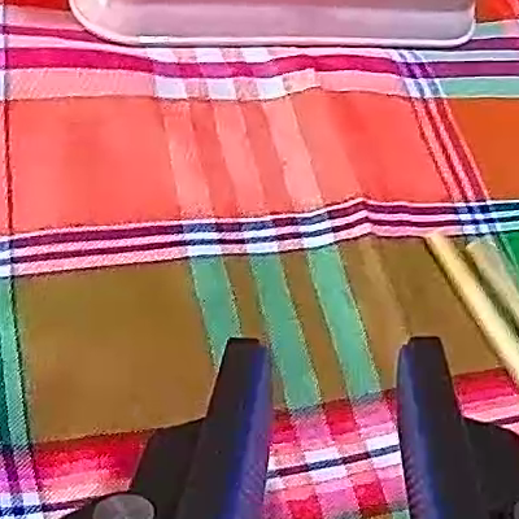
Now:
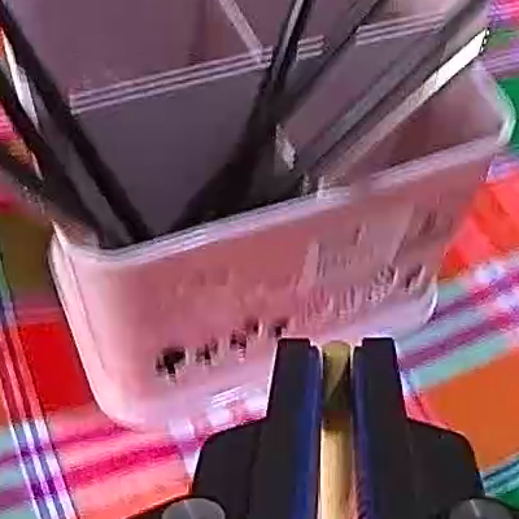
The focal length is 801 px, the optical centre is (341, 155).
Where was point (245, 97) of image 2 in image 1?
out of view
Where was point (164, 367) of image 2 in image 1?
out of view
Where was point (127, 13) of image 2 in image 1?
out of view
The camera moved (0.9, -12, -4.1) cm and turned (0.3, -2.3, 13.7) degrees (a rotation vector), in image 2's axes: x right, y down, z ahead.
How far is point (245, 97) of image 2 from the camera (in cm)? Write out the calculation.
Match in image 1: out of view, so can't triangulate
Estimated depth: about 24.7 cm
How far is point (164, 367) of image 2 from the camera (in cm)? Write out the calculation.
Match in image 1: out of view, so can't triangulate
Estimated depth: about 26.3 cm
